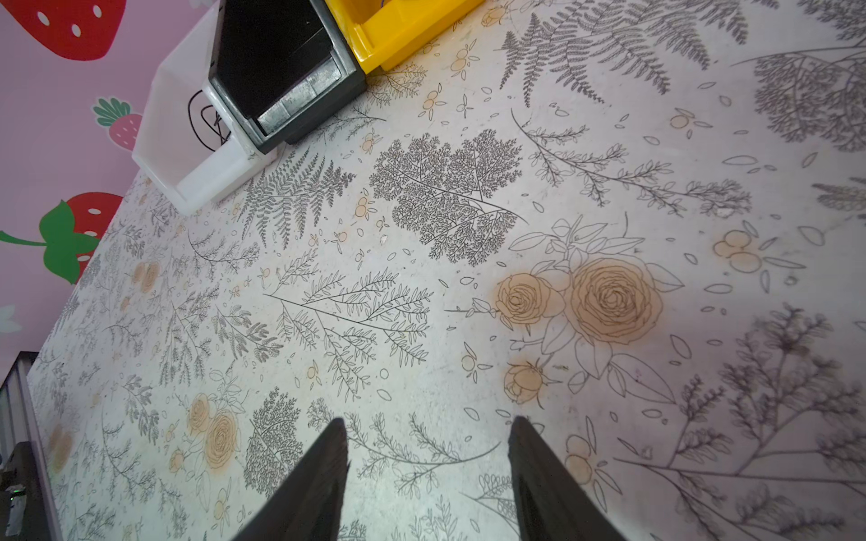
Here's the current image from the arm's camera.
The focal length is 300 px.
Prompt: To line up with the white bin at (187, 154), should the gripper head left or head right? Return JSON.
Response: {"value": "left"}

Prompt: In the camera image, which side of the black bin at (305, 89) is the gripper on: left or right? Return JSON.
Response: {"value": "right"}

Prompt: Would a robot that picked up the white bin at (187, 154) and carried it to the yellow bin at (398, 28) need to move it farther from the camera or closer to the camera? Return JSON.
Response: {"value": "closer"}

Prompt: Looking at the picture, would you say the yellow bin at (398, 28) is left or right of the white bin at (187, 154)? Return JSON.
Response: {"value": "right"}

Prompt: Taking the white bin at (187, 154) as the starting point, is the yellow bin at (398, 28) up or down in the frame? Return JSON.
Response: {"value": "up"}

